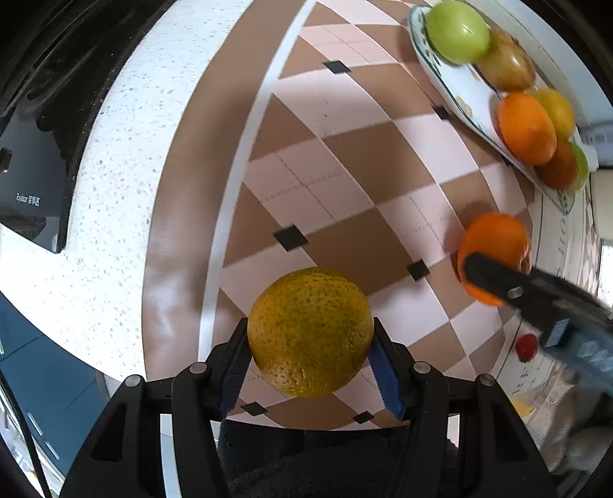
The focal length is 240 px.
the yellow-green citrus width	5.0 cm
the yellow-green citrus z distance from camera	7.6 cm
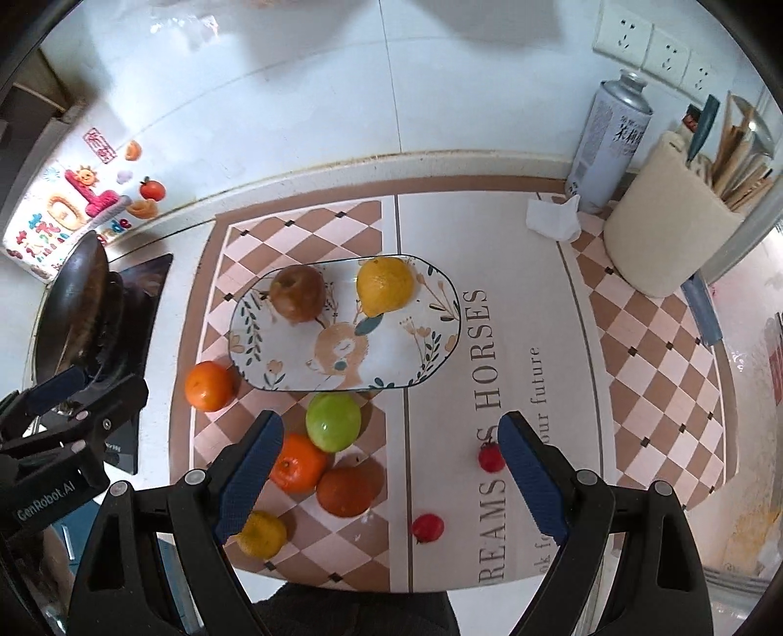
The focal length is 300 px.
the yellow lemon width	6.3 cm
the yellow-orange fruit z distance from camera	24.0 cm
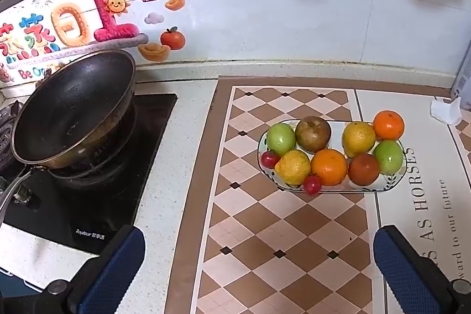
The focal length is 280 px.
the brown apple width	6.5 cm
the oval patterned plate z distance from camera	44.5 cm
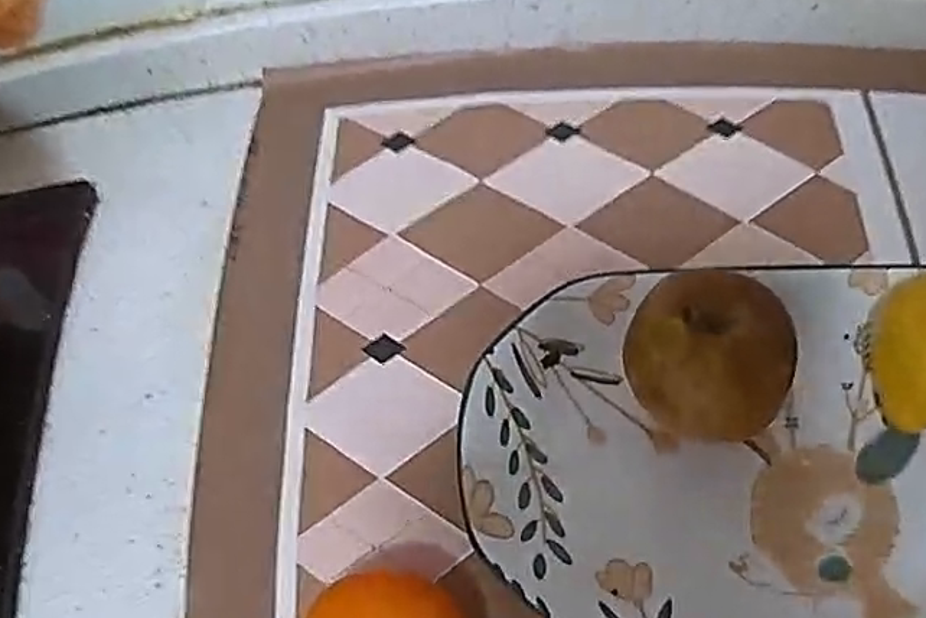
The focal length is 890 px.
the brown pear width	6.5 cm
the brown pear z distance from camera	31.4 cm
